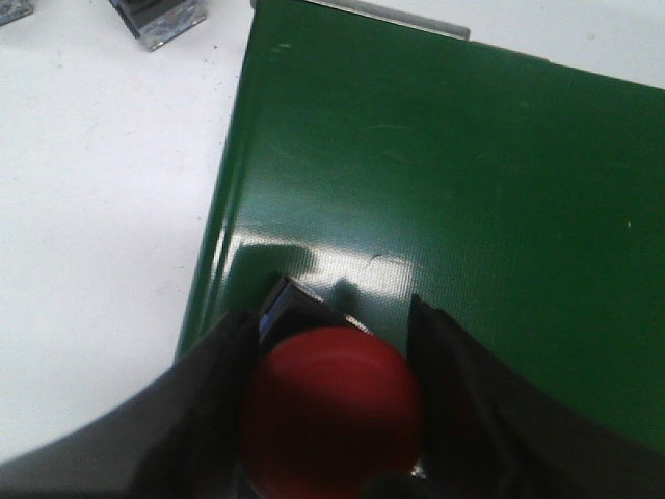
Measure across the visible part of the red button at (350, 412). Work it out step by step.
Actual size ≈ 3.7 cm
Endpoints: (241, 412), (421, 412)
Size in the image = 421 − 241 = 180 px
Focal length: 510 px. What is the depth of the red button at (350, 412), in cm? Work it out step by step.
Depth = focal length × actual size / size in the image = 510 × 3.7 / 180 = 10.5 cm
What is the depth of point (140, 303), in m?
0.24
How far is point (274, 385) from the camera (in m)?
0.10
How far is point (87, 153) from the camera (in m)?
0.24
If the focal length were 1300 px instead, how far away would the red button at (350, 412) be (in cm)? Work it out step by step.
Depth = focal length × actual size / size in the image = 1300 × 3.7 / 180 = 26.7 cm
